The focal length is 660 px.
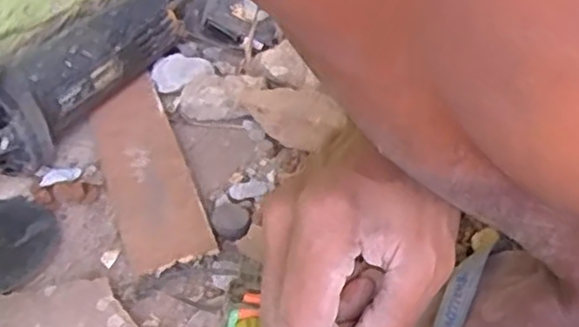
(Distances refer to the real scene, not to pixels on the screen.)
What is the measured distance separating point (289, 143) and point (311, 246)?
12.53 inches

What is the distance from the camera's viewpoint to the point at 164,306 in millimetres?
455

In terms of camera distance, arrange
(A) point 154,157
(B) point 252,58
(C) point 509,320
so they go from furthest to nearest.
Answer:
1. (B) point 252,58
2. (A) point 154,157
3. (C) point 509,320

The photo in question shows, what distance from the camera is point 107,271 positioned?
478mm

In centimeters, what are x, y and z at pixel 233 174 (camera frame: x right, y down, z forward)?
(-4.2, 1.0, 53.8)

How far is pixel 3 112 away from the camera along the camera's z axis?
19.27 inches

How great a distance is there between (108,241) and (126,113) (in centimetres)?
13.8

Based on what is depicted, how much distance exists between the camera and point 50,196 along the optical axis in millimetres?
517

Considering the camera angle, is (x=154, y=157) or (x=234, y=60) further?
(x=234, y=60)

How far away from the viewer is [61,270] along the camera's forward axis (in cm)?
47.2

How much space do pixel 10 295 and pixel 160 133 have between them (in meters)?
0.180

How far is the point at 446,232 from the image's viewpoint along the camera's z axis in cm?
26.6

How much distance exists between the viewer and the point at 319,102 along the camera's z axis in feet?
1.848

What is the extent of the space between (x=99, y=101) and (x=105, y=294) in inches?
7.84

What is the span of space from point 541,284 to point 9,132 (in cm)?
37.2

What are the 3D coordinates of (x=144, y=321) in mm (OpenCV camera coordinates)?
(-95, 106, 448)

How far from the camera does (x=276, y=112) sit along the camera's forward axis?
1.790 feet

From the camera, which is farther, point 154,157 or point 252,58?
point 252,58

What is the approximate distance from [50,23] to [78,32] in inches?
2.89

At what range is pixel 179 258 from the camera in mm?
470

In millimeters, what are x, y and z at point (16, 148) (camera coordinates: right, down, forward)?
(-189, -8, 496)

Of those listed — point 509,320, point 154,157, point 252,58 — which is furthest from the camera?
point 252,58
